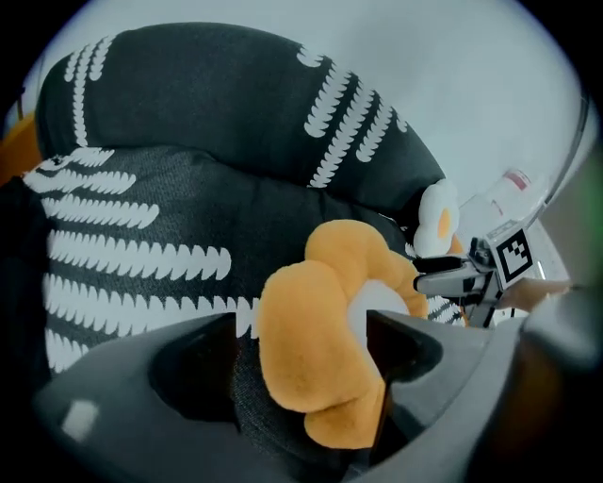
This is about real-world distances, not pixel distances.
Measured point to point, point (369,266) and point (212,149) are 35.0 cm apart.
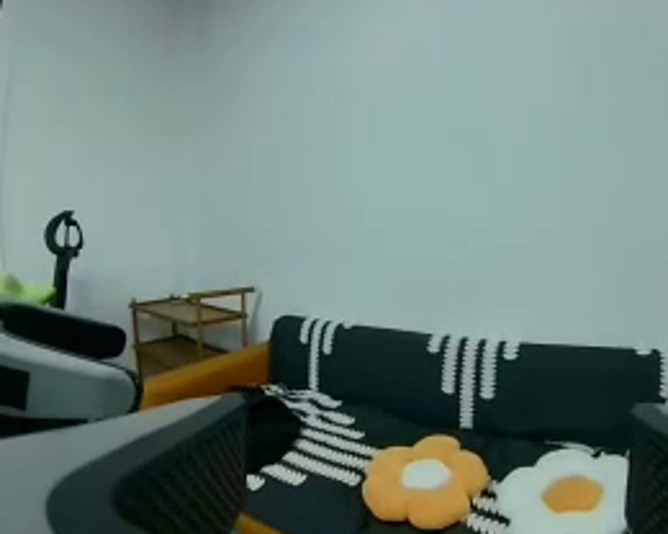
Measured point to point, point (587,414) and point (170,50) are 269.9 cm apart.
